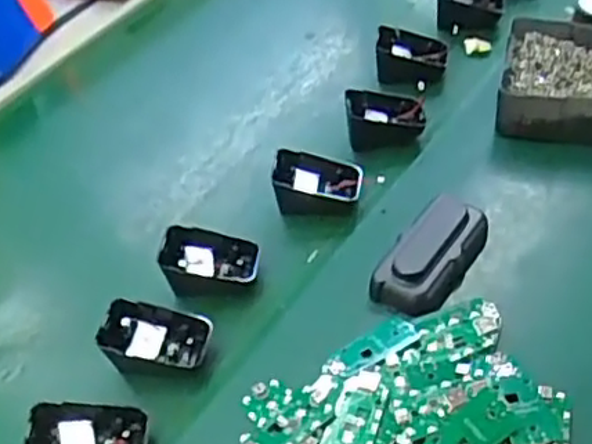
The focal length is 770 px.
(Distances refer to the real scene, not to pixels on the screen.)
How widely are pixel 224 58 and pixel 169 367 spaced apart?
1.667ft

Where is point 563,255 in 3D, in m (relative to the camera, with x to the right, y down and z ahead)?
(0.203, 0.025, 0.566)

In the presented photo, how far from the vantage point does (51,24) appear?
0.884m

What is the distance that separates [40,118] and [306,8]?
32.3 centimetres

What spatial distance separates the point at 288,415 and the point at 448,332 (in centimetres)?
12.1

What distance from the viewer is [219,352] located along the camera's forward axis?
55.1 cm

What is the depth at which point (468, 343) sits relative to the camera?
0.496 m

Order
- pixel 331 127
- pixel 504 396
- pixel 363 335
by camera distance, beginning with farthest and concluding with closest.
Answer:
pixel 331 127 → pixel 363 335 → pixel 504 396

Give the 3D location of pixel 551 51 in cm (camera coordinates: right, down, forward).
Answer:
(23.1, -15.2, 69.8)

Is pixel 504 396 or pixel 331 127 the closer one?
pixel 504 396

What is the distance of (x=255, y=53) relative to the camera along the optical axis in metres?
0.962

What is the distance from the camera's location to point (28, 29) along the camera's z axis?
86.0 centimetres

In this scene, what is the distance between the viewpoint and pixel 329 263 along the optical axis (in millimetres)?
595

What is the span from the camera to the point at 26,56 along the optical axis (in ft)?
2.828

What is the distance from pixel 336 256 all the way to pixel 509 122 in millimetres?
194

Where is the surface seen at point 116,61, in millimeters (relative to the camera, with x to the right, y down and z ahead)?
(-193, -171, 925)

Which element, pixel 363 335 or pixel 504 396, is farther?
pixel 363 335

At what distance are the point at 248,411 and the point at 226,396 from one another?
2.7 centimetres

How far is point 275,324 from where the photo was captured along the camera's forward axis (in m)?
0.555

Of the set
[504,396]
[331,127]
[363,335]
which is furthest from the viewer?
[331,127]

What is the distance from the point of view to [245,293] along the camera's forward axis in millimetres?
579

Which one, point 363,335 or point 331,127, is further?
point 331,127

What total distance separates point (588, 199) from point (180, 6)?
0.538 metres
